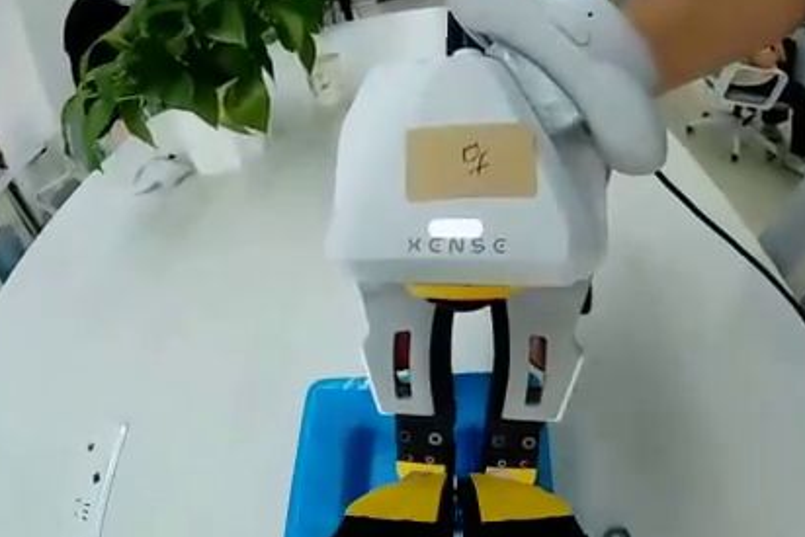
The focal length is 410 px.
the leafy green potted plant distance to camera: 336 millimetres
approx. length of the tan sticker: 25 millimetres
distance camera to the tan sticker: 76 millimetres
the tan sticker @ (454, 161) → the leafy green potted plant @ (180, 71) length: 456 millimetres
